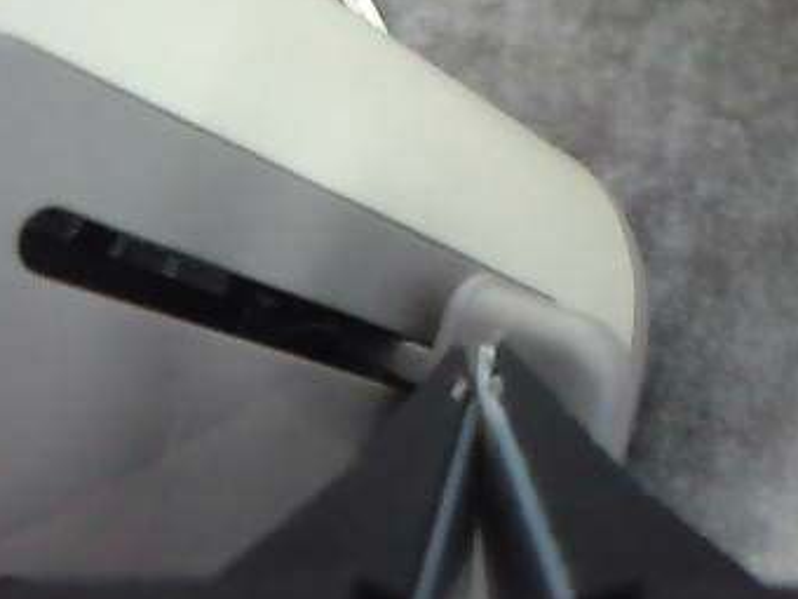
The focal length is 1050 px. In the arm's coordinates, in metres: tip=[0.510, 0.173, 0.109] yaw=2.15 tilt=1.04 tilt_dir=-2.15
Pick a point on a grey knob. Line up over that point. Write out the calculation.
Grey knob: at (538, 334)
Going straight down, the gripper lands at: (761, 559)
Gap right in the picture ≈ -0.007 m
Gap up in the picture ≈ 0.021 m
Picture right, in the arm's axes = (cos(yaw), sin(yaw)) = (cos(2.15), sin(2.15)) = (-0.547, 0.837)
Picture up, in the arm's axes = (-sin(yaw), cos(yaw)) = (-0.837, -0.547)
Move = gap right × picture right + gap up × picture up = -0.007 × (-0.547, 0.837) + 0.021 × (-0.837, -0.547) = (-0.014, -0.017) m
Target = tip + move = (0.510, 0.173) + (-0.014, -0.017) = (0.496, 0.156) m
Length of the move = √((-0.014)² + (-0.017)²) = 0.022 m
Lined up already (within 0.02 m)? 0.022 ≥ 0.02, so no
